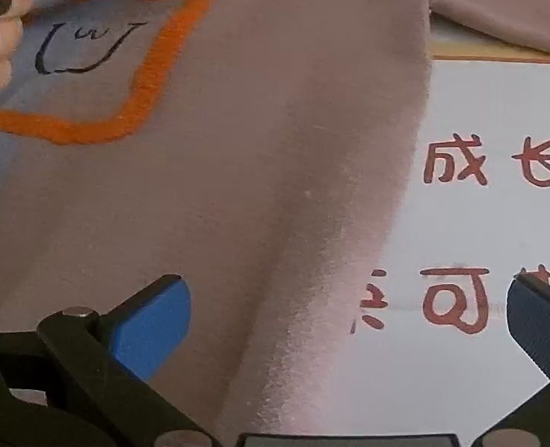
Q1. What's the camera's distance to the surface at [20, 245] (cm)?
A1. I'd estimate 21.6 cm.

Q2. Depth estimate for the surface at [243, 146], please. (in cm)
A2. Looks like 22.4 cm.

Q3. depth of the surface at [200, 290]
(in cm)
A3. Around 19.2 cm.

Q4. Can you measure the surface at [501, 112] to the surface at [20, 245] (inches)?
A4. Approximately 8.4 in.

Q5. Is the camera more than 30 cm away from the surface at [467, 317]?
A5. No

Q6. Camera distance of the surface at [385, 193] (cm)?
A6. Estimated at 20.0 cm.

